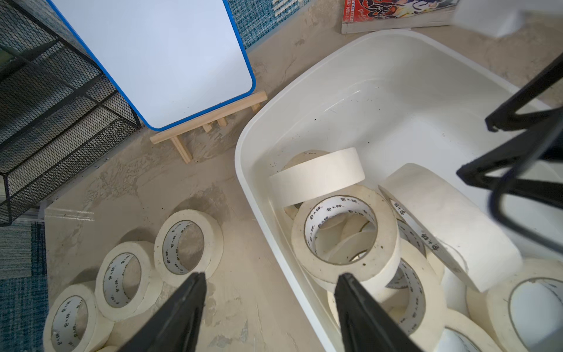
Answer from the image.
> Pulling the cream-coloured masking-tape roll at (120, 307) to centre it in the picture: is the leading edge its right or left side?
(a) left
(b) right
(b)
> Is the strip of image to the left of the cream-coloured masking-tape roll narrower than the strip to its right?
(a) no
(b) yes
(b)
